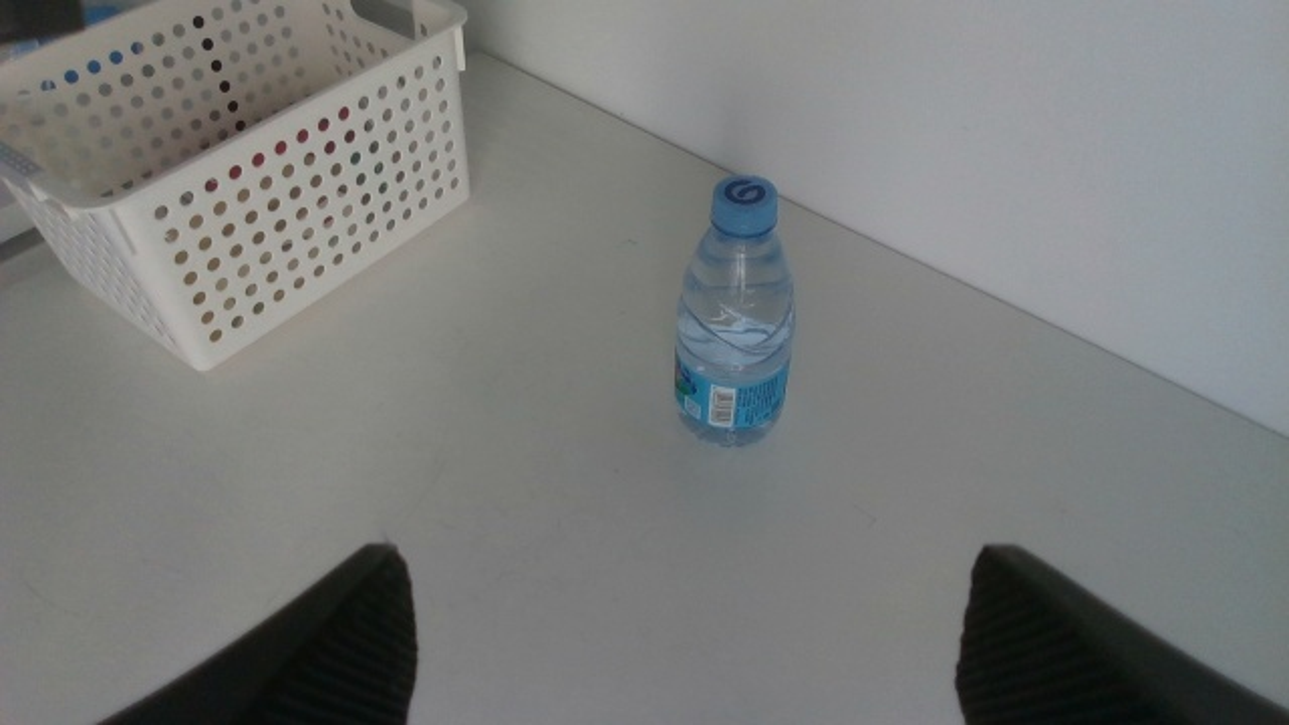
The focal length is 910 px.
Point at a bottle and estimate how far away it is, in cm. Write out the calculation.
Location: (734, 321)
Opposite edges: (677, 306), (794, 313)
Span in the image = √((794 - 677)² + (313 - 306)²) = 117 px
Actual span ≈ 6.0 cm
Depth = focal length · actual span / span in the image = 910 · 6.0 / 117 = 46.7 cm
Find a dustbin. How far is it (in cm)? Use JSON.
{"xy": [240, 192], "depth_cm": 52.6}
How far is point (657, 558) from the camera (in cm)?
48.1
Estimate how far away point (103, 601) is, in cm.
46.4
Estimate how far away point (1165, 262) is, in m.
0.54
